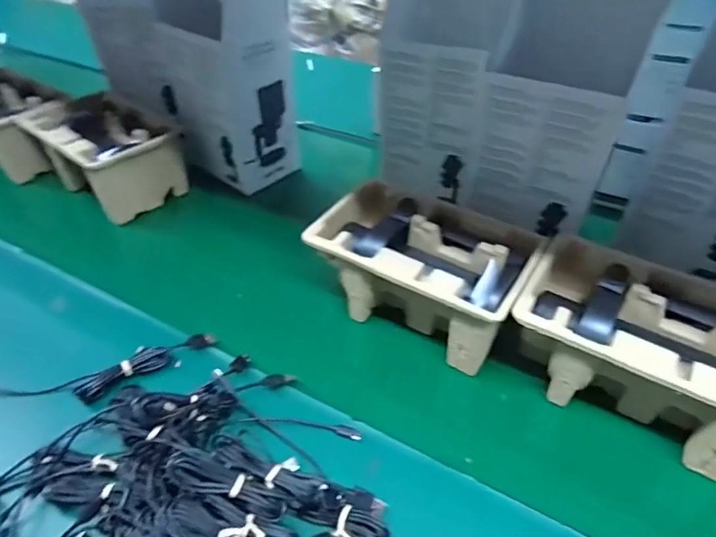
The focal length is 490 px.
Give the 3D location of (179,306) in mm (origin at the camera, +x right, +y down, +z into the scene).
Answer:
(-325, 70, 898)

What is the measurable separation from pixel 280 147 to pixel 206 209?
16.5cm

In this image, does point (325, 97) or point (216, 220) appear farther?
point (325, 97)

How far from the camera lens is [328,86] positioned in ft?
4.039

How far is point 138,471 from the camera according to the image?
37.0 centimetres

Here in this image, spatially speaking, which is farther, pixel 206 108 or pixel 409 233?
pixel 206 108

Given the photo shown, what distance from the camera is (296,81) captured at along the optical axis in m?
1.150

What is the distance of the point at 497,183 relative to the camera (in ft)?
2.037

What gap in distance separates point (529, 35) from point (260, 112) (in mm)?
372

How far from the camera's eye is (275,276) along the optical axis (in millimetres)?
992

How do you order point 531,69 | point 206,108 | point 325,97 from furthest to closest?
point 325,97 > point 206,108 > point 531,69

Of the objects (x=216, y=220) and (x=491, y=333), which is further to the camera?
(x=216, y=220)

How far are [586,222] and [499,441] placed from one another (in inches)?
14.82

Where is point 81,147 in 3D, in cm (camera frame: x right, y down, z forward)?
(-36.8, -16.1, 65.4)

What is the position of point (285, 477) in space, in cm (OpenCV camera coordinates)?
(-5.8, 16.8, 39.4)

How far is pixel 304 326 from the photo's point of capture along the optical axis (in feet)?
3.494

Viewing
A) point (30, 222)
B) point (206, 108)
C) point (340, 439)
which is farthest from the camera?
point (30, 222)

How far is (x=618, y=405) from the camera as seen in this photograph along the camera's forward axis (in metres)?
0.487

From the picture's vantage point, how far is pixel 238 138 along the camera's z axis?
2.343ft

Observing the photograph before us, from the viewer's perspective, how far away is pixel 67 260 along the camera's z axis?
2.628 ft

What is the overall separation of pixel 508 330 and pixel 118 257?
1.882 ft

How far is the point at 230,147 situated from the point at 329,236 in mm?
289

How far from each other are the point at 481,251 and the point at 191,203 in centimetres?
49.0
